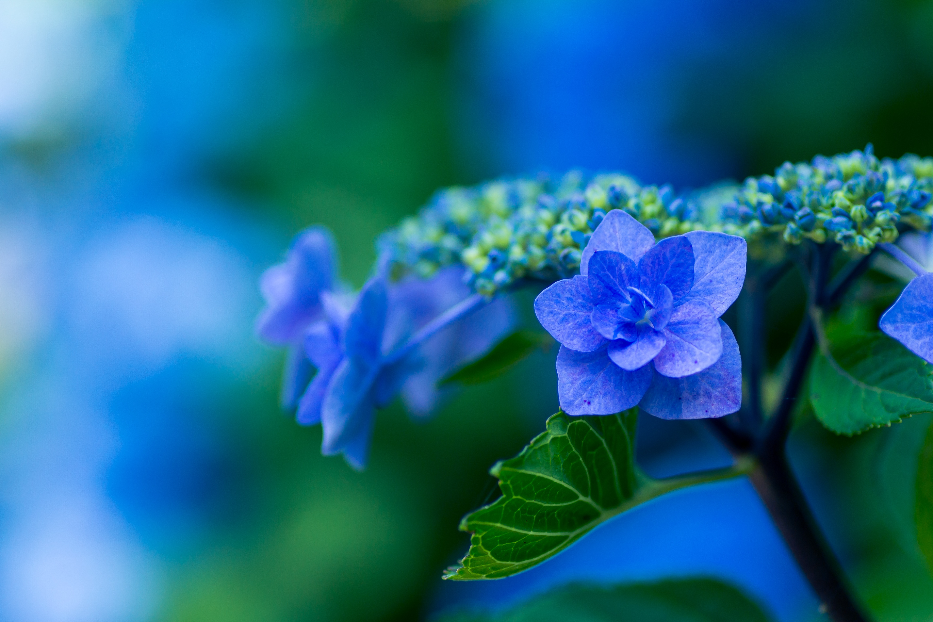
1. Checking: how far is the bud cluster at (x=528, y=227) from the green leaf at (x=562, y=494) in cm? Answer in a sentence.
It comes to 5.4 cm.
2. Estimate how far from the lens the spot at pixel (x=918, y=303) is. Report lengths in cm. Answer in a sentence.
It's 16.0 cm away.
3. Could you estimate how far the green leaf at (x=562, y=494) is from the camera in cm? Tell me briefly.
About 17.4 cm from the camera.
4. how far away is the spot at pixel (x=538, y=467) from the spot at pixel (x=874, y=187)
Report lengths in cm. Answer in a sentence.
It comes to 8.3 cm.
